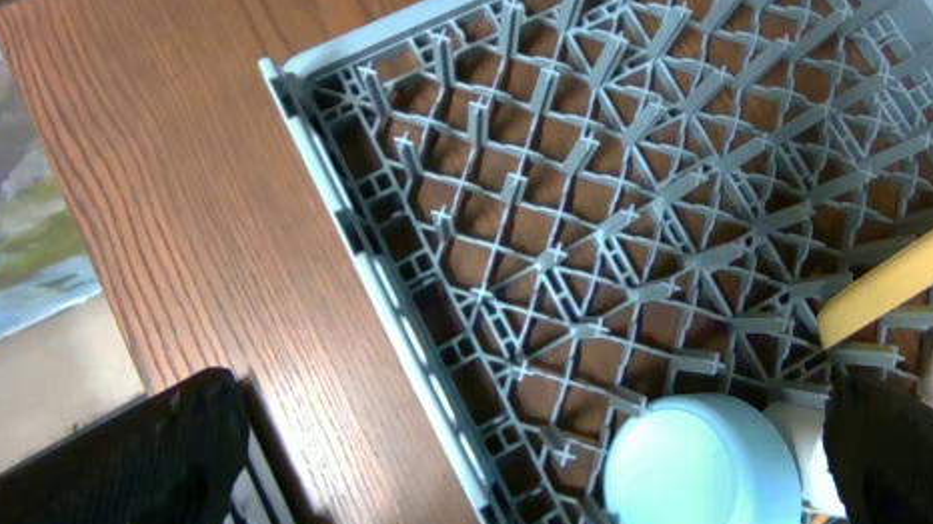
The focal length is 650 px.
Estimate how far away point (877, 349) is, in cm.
49.2
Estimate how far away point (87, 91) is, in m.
0.504
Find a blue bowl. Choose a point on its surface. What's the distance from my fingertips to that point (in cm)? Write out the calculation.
Where the fingertips would meet: pixel (523, 408), depth ≈ 9.5 cm
Blue bowl: pixel (695, 469), depth ≈ 37.2 cm
Forward = object depth − fingertip depth = 37.2 − 9.5 = 27.7 cm
Right of the fingertips ≈ 9.6 cm
Down from the fingertips ≈ 13.3 cm
Distance = √(forward² + right² + down²) = √(27.7² + 9.6² + 13.3²) = 32.2 cm
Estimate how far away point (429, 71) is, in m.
0.518
